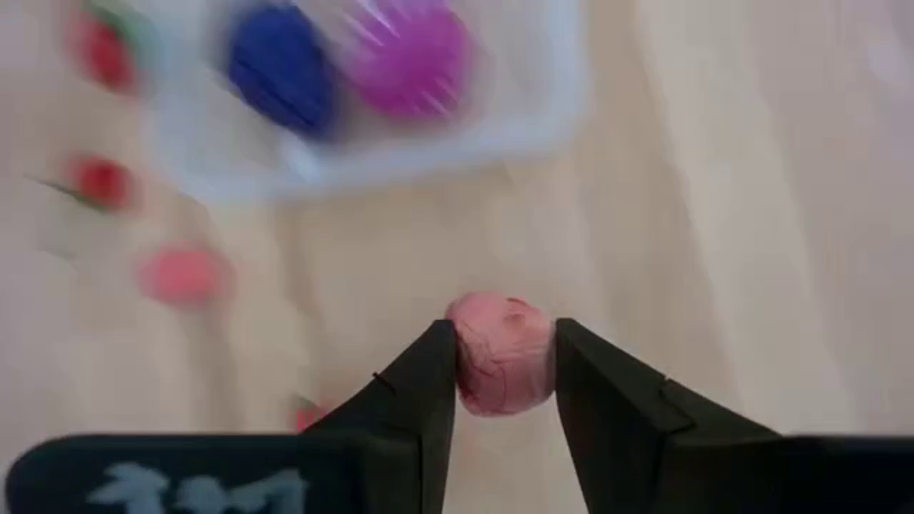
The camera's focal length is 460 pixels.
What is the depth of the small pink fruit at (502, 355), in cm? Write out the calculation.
Real span ≈ 2.7 cm
Endpoints: (498, 293), (507, 414)
Span in the image = √((507 - 498)² + (414 - 293)²) = 121 px
Depth = focal length × real span / span in the image = 460 × 2.7 / 121 = 10.3 cm
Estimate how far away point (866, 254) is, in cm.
20.5
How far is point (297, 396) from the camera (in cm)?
22.9
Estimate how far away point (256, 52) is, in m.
0.19
